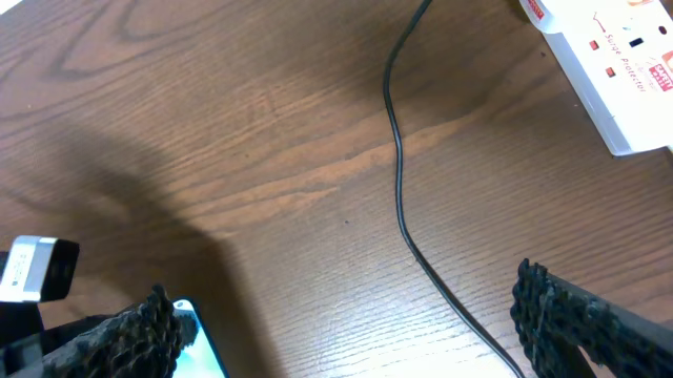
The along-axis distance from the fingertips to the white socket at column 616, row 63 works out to 17.9 cm.
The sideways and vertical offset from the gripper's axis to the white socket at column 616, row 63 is 19.6 cm to the right and 5.2 cm up.
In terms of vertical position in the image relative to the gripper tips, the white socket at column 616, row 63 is further up.
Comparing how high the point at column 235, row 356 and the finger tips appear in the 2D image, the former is lower.
